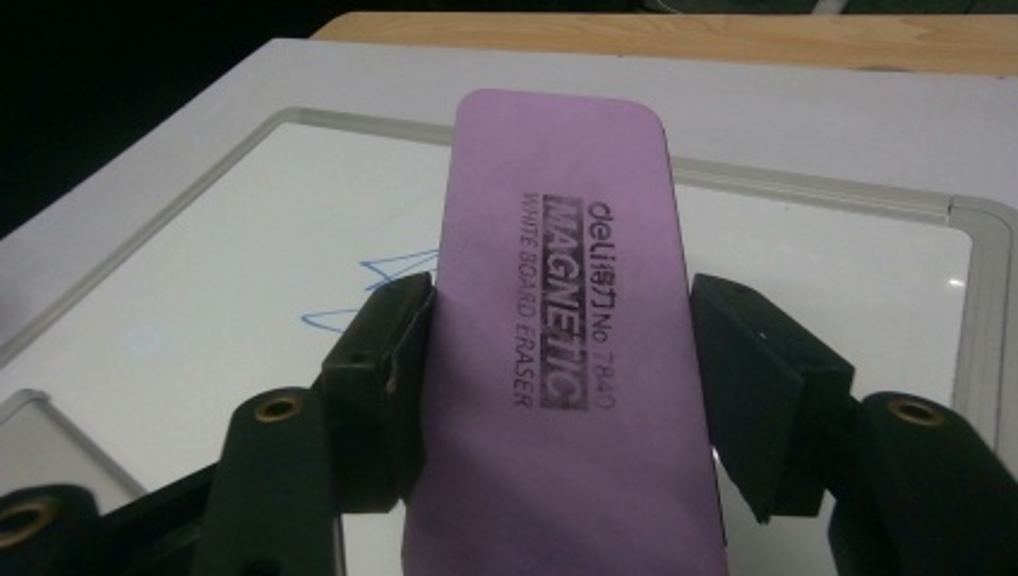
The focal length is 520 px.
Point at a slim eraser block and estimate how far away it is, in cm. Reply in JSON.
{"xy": [567, 486], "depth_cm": 7.7}
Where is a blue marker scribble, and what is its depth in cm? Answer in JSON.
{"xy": [382, 265], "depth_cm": 26.9}
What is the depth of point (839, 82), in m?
0.281
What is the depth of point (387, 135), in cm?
34.5
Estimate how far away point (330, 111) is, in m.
0.386
